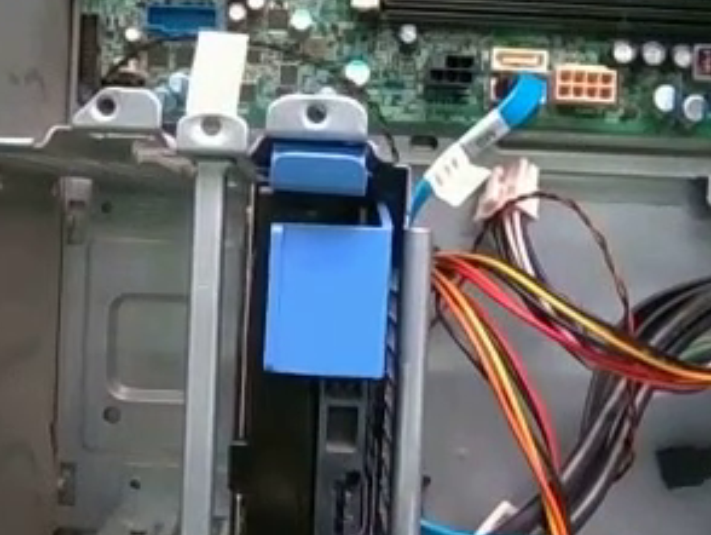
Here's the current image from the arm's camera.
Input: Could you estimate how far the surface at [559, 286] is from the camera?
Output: It's 32.1cm away.
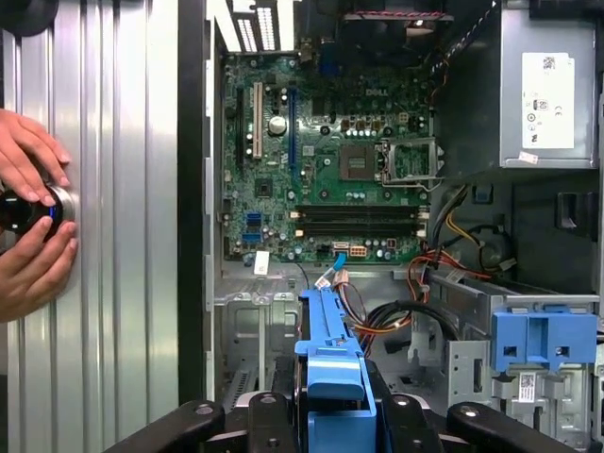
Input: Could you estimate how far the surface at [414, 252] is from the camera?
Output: It's 44.8cm away.
